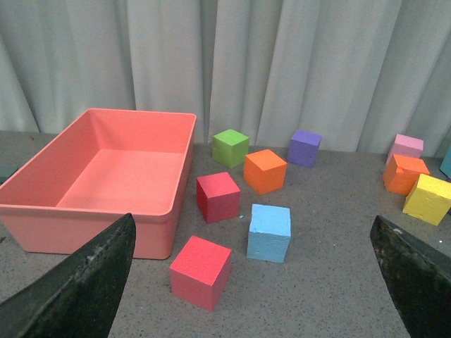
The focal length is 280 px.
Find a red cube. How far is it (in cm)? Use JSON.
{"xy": [218, 191], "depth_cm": 47.1}
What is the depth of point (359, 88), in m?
0.65
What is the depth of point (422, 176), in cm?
54.6
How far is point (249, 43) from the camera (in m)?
0.63
